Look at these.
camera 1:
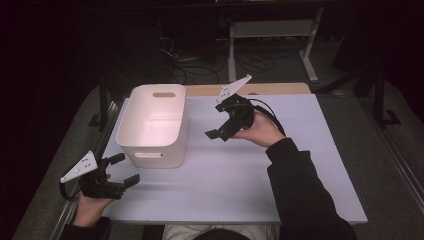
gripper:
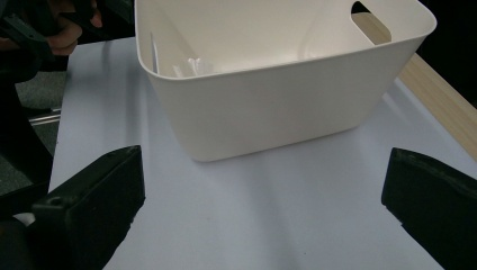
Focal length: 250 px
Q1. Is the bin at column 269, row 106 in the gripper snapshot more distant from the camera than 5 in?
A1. Yes.

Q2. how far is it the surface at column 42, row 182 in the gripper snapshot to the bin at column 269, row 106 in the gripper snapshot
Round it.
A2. 19 in.

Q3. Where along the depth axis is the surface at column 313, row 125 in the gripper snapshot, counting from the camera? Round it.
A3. 11 in.

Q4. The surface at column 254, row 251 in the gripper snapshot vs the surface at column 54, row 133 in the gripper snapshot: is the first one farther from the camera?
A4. No.

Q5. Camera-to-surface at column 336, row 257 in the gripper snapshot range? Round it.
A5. 9 in.

